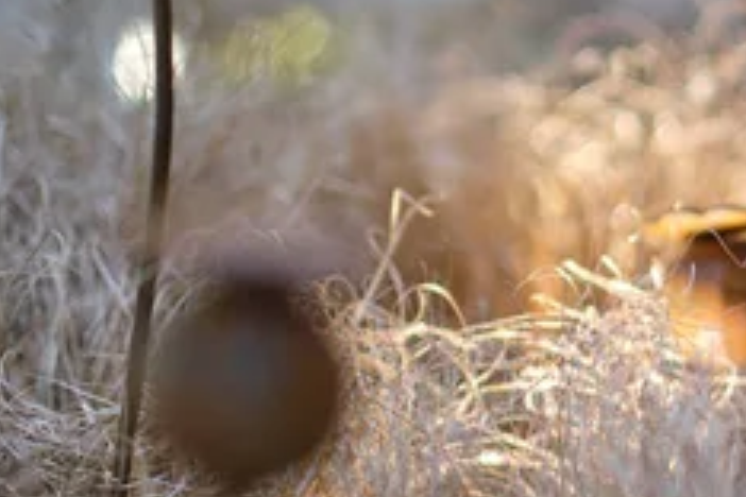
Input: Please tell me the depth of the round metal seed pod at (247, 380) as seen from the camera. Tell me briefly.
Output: Along the camera's viewing axis, the round metal seed pod at (247, 380) is 4.8ft out.
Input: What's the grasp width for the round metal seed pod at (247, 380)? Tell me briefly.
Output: For the round metal seed pod at (247, 380), the width is 0.3ft.
